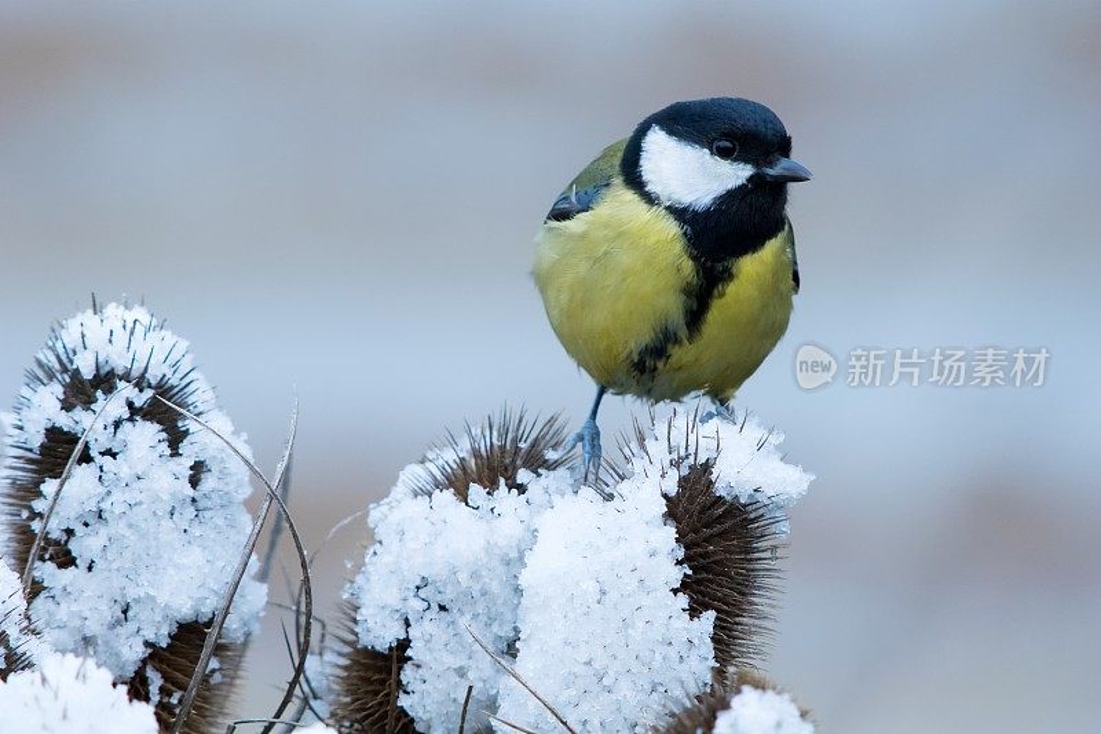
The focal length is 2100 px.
Query: Can you estimate how long the dried teasel seed head near (419, 482) is?
A: 10.9 centimeters B: 22.3 centimeters C: 7.6 centimeters D: 15.6 centimeters
Result: C
